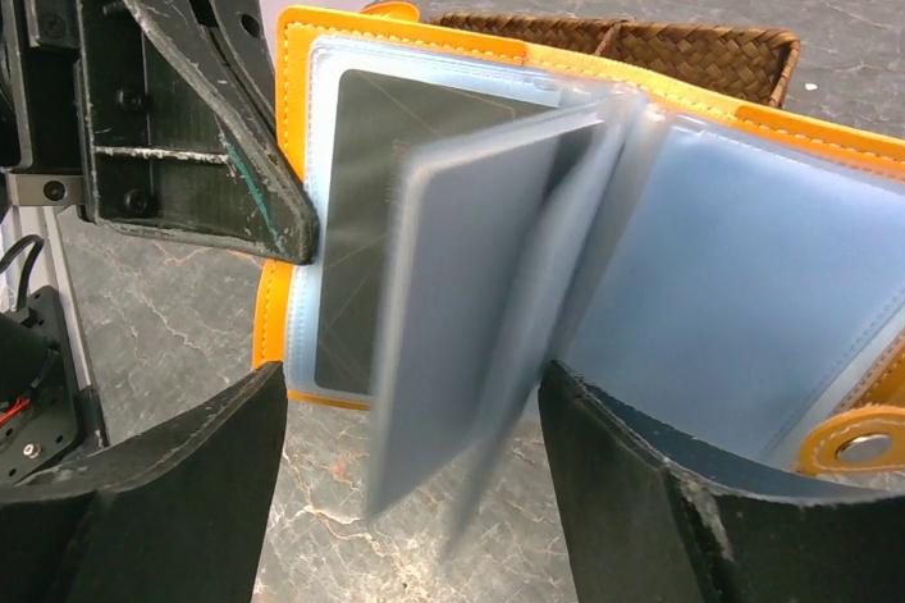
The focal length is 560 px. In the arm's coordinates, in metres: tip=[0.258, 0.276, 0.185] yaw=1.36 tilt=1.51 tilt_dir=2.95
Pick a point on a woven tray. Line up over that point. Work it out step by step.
Woven tray: pixel (735, 60)
Going straight down, the gripper lands at: (512, 530)
Error right in the image ≈ 0.175 m
Error up in the image ≈ 0.251 m
Image right, in the arm's axes = (cos(yaw), sin(yaw)) = (cos(1.36), sin(1.36)) = (0.209, 0.978)
Image up, in the arm's axes = (-sin(yaw), cos(yaw)) = (-0.978, 0.209)
Move = error right × image right + error up × image up = 0.175 × (0.209, 0.978) + 0.251 × (-0.978, 0.209) = (-0.209, 0.224) m
Goal = tip + move = (0.258, 0.276) + (-0.209, 0.224) = (0.049, 0.500) m
Distance to move = √((-0.209)² + 0.224²) = 0.306 m
Lined up to begin with (within 0.02 m)? 0.306 ≥ 0.02, so no
